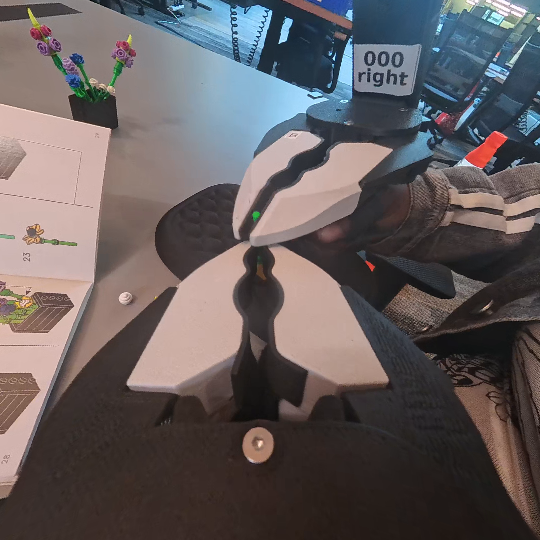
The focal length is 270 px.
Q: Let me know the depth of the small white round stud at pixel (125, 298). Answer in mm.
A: 171 mm
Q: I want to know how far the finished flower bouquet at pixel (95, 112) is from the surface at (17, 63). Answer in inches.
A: 6.7 in
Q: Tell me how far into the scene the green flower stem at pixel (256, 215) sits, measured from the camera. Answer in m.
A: 0.123 m
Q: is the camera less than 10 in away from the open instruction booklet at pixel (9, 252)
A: yes
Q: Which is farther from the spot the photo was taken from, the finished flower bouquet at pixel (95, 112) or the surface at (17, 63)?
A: the surface at (17, 63)
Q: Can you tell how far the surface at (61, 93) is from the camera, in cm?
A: 29.6 cm
